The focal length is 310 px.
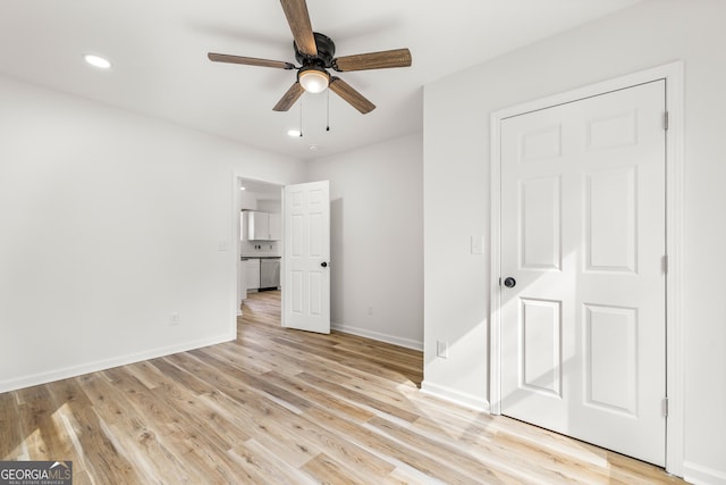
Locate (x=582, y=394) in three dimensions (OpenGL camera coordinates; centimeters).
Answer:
(135, -93, -192)

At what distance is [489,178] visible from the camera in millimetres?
2311

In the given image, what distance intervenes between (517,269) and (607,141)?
3.06 feet

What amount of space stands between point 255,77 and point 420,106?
1.54m

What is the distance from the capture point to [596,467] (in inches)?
67.1

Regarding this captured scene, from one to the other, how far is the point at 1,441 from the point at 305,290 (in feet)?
9.93

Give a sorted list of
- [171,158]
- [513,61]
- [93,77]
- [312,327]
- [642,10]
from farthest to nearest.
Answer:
[312,327], [171,158], [93,77], [513,61], [642,10]

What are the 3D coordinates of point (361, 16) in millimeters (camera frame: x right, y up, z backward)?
(-10, 1373, -1905)

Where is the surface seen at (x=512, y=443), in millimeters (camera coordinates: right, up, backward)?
(916, -1233, -1923)

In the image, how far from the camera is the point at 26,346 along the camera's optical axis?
2676 mm

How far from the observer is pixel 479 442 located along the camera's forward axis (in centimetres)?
194

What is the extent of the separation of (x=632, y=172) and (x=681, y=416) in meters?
1.32

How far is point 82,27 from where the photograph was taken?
6.64 ft

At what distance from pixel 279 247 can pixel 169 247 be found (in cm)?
602

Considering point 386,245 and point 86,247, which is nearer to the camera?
point 86,247

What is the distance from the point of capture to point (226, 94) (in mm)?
2877

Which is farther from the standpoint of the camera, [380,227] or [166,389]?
[380,227]

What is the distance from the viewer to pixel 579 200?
195 cm

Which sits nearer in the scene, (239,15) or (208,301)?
(239,15)

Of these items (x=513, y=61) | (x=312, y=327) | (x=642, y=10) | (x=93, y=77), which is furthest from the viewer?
(x=312, y=327)

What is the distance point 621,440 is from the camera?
70.9 inches

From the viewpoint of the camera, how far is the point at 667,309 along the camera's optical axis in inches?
66.2

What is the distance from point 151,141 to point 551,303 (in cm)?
409
